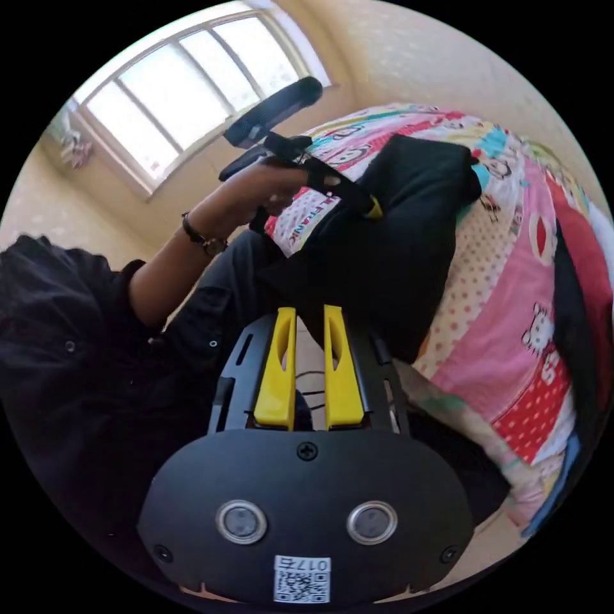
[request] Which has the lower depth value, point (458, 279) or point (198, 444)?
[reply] It's point (198, 444).
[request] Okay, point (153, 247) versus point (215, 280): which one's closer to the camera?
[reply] Point (215, 280) sits closer.
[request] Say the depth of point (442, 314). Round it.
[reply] It's about 0.19 metres away.
